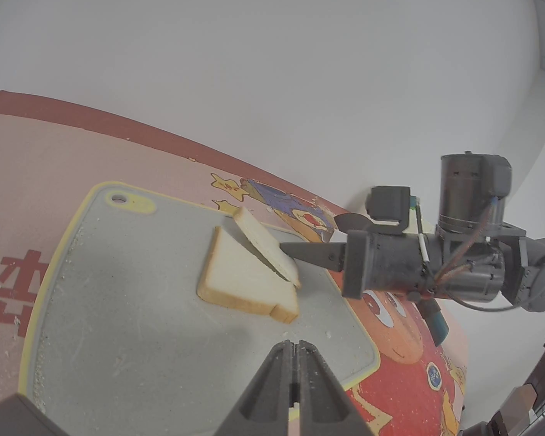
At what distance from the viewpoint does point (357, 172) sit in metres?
0.482

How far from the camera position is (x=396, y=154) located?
49.3 cm

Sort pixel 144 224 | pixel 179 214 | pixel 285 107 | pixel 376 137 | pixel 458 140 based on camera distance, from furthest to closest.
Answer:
1. pixel 458 140
2. pixel 376 137
3. pixel 285 107
4. pixel 179 214
5. pixel 144 224

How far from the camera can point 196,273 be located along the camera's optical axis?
11.3 centimetres

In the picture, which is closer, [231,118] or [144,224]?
[144,224]

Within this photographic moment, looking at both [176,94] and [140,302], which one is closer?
[140,302]

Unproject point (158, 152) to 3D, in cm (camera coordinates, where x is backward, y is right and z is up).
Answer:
(-23.1, -14.1, 8.4)

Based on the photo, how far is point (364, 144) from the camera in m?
0.442

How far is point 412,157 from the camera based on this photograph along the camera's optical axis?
0.521 m

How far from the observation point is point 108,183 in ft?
0.444

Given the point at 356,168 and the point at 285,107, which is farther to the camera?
the point at 356,168

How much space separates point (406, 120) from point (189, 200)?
21.78 inches

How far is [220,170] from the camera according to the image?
0.281 metres

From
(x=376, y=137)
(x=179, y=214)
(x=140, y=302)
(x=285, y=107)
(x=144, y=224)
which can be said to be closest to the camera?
(x=140, y=302)

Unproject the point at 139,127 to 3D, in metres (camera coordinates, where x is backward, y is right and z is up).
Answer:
(-0.265, -0.200, 0.140)

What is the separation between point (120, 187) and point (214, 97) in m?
0.231

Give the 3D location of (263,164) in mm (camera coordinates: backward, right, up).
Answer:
(-390, -19, 104)

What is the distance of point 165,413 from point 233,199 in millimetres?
202

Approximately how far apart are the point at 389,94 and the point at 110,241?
549 millimetres

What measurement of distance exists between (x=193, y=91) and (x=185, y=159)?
12.3cm

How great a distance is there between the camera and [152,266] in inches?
3.88

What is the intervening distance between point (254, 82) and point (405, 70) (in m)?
0.364

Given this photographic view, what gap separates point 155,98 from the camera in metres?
0.265
